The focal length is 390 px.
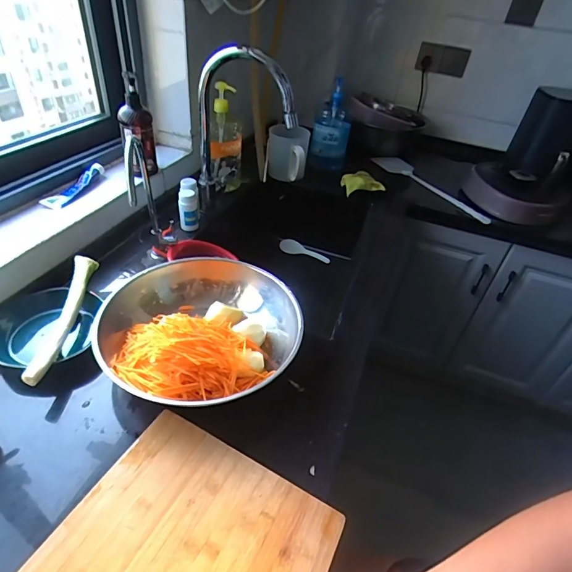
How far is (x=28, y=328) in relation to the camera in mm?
627

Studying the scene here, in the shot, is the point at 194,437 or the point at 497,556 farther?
the point at 194,437

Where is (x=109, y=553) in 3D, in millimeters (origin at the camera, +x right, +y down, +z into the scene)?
(-183, 277, 401)

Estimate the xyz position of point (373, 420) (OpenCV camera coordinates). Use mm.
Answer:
(398, 611, 1760)

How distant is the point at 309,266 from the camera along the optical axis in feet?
4.03

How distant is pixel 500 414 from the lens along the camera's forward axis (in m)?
1.54

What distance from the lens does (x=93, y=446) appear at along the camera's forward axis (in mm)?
508

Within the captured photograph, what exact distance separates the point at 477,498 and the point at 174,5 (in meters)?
2.18

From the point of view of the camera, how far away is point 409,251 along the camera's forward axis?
1.23 m

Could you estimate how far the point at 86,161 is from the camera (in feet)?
2.87

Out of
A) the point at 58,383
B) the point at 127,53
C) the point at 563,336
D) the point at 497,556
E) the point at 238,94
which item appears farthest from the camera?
the point at 563,336

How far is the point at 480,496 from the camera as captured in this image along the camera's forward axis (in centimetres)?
177.7

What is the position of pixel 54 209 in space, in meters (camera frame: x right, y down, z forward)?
(-0.460, -0.151, 0.767)

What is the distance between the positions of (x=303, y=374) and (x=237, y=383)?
0.11 meters

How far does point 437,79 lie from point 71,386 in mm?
1671

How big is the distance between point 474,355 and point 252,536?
1221 mm

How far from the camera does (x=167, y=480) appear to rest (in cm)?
45.9

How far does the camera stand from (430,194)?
4.237 feet

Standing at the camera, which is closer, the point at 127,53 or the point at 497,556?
the point at 497,556

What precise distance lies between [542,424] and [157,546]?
1612mm

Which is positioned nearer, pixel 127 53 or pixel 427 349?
pixel 127 53

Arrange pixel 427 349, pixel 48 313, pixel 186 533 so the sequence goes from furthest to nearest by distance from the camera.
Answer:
pixel 427 349 → pixel 48 313 → pixel 186 533

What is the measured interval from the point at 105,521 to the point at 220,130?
90.5cm
